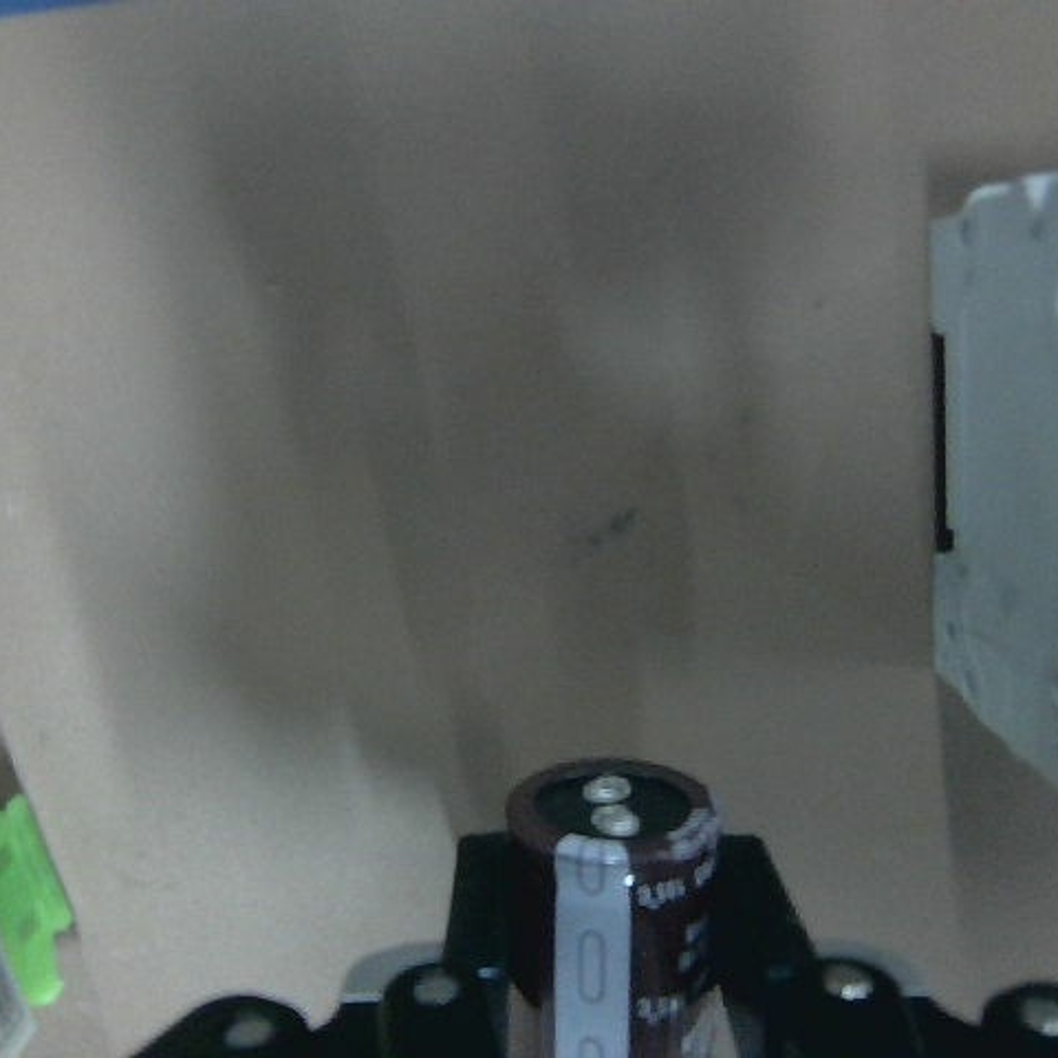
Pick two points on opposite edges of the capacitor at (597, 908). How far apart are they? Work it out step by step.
True size ≈ 2.6 cm
Endpoints: (510, 908), (710, 908)
Size in pixels = 710 - 510 = 200 px
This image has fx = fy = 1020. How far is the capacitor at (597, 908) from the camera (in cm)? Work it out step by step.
Distance = focal length × true size / size in pixels = 1020 × 2.6 / 200 = 13.3 cm
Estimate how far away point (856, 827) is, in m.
0.17
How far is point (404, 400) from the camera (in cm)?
15.6
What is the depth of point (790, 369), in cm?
15.8
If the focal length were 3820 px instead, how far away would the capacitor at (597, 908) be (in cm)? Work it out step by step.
Distance = focal length × true size / size in pixels = 3820 × 2.6 / 200 = 49.7 cm
